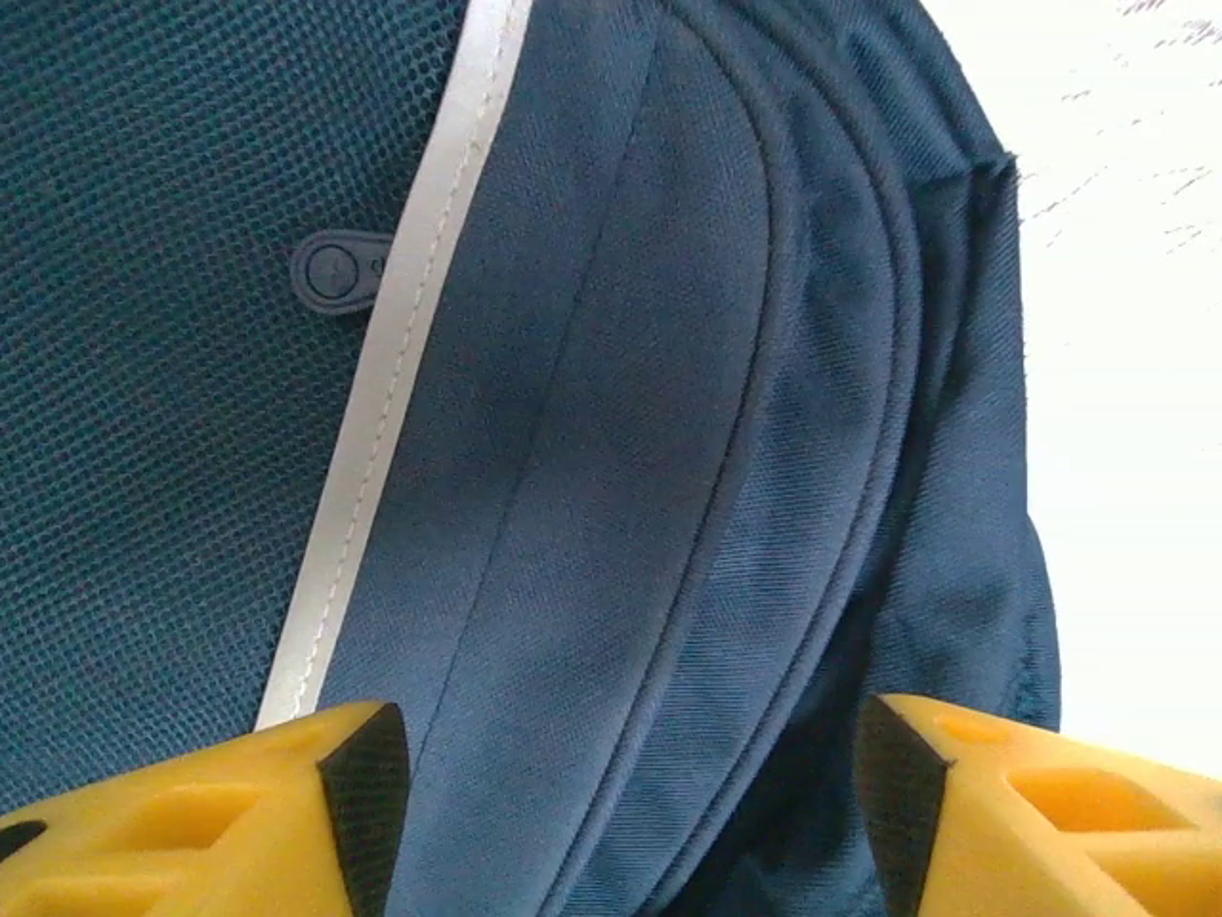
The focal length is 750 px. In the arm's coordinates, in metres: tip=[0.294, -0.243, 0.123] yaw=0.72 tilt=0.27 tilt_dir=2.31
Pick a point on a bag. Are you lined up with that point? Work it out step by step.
Bag: pixel (694, 501)
Going straight down, the gripper lands at: (631, 625)
Error right in the picture ≈ 0.011 m
Error up in the picture ≈ 0.021 m
Picture right, in the arm's axes = (cos(yaw), sin(yaw)) = (cos(0.72), sin(0.72)) = (0.752, 0.659)
Picture up, in the arm's axes = (-sin(yaw), cos(yaw)) = (-0.659, 0.752)
Move = error right × picture right + error up × picture up = 0.011 × (0.752, 0.659) + 0.021 × (-0.659, 0.752) = (-0.006, 0.023) m
Target = tip + move = (0.294, -0.243) + (-0.006, 0.023) = (0.288, -0.220) m
Length of the move = √((-0.006)² + 0.023²) = 0.024 m
Lined up (within 0.02 m)? 0.024 ≥ 0.02, so no
